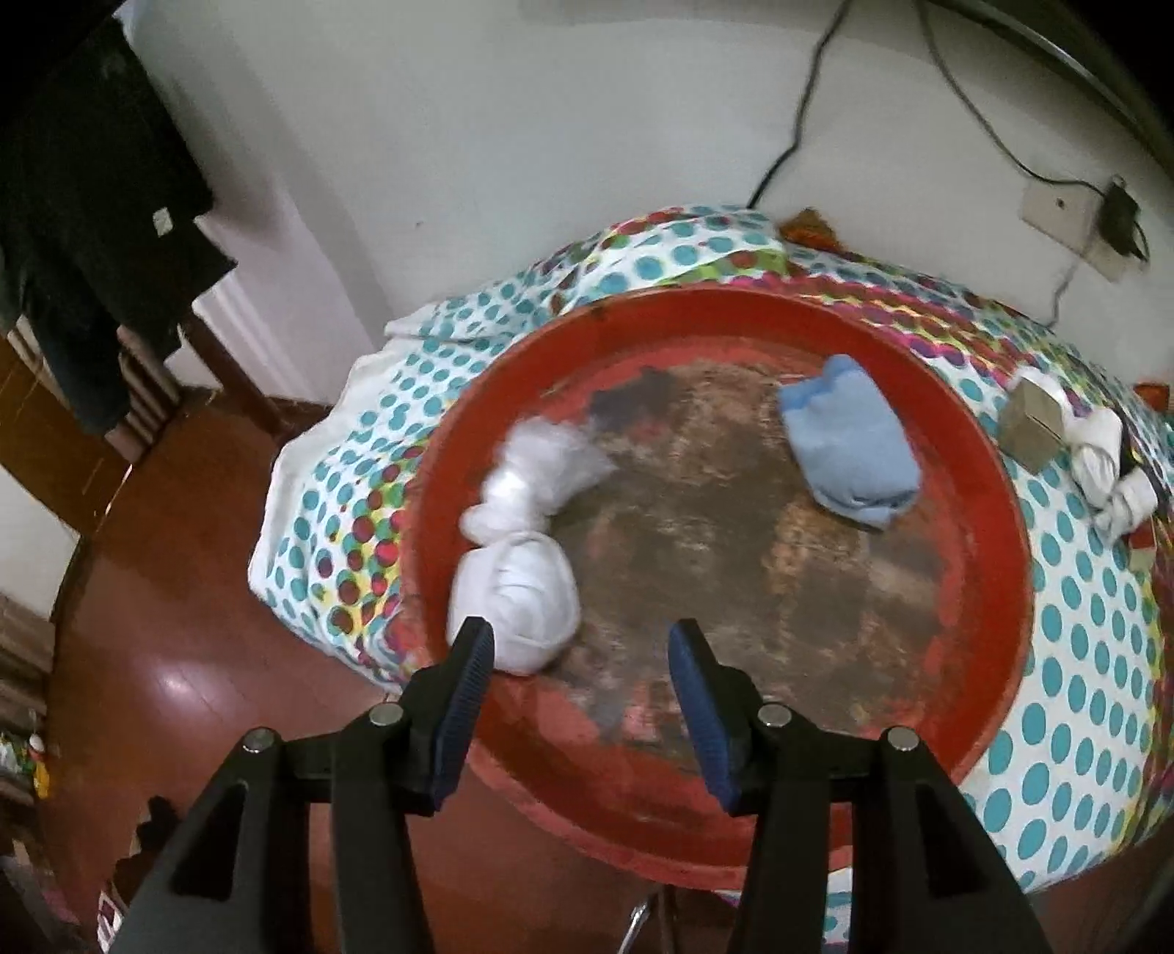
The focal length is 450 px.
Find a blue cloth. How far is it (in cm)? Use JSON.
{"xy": [852, 456], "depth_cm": 19.0}
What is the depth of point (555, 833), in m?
0.126
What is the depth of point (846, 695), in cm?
16.5
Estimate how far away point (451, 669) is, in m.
0.092
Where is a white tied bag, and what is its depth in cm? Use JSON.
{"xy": [514, 588], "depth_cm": 16.9}
